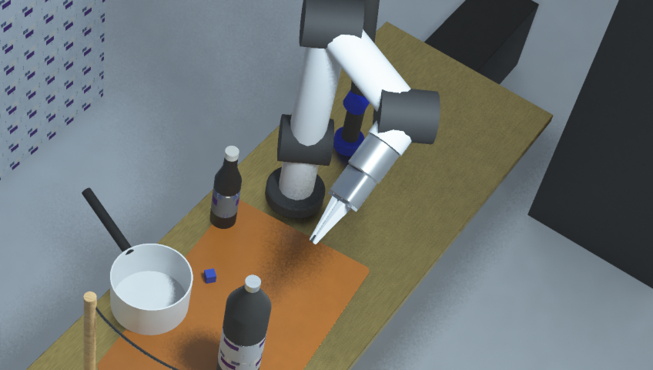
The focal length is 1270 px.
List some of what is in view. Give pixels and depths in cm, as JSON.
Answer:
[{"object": "pot", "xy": [145, 281], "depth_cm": 272.7}]

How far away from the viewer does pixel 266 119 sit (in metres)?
4.307

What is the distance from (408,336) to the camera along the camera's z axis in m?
3.819

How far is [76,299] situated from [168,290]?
109.0 cm

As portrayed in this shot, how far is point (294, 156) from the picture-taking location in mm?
2764

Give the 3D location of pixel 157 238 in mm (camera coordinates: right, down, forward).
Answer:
(-521, 165, 3916)

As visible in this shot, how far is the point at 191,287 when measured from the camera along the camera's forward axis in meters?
2.638

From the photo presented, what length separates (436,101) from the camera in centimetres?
244.6

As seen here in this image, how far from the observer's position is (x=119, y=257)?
2.650m

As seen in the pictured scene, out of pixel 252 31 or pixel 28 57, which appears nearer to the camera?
pixel 28 57

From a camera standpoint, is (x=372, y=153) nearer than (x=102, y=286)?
Yes

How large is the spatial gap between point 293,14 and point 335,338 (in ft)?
7.149

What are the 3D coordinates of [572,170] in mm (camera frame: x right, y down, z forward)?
(767, -44, 3963)

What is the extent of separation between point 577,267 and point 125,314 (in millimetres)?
1918

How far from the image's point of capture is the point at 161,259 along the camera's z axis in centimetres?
271.5

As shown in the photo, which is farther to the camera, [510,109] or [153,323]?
[510,109]

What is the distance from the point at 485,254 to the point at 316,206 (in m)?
1.295

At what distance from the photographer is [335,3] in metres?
2.453
